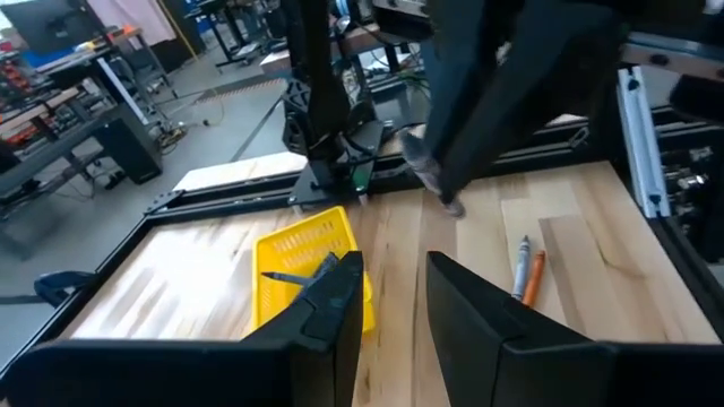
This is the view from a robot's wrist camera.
The off-center distance of the yellow basket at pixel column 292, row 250 from the gripper centerline is 9.9cm to the left.
Along where the gripper points, the separation between its tips and the yellow basket is 30.5cm.
